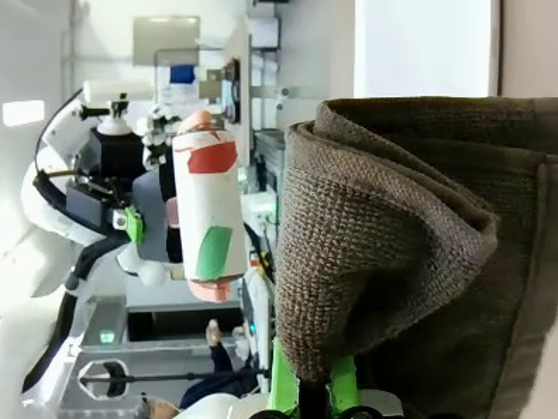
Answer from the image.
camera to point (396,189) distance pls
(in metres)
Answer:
0.112m
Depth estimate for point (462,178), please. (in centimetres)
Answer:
14.4cm
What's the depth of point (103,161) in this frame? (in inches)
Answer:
21.4in
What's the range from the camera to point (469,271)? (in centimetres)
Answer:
11.3cm
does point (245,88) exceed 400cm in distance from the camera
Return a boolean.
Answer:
false
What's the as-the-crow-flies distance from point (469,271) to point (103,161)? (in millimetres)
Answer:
496mm
